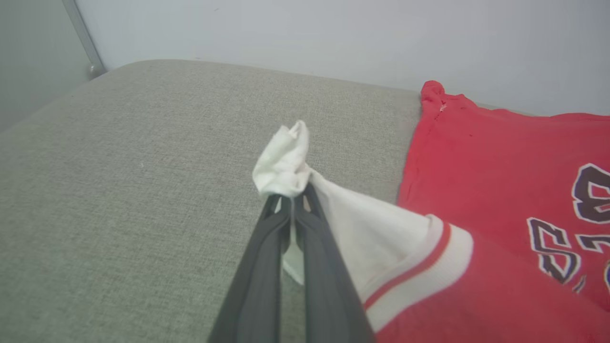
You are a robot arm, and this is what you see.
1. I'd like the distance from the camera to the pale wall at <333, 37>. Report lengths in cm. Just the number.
49.0
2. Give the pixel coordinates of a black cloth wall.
Not in frame.
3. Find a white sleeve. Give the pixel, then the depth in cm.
<285, 161>, 8.9 cm
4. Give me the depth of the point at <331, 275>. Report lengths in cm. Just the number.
6.0
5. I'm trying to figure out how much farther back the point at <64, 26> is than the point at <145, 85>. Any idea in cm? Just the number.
19.2
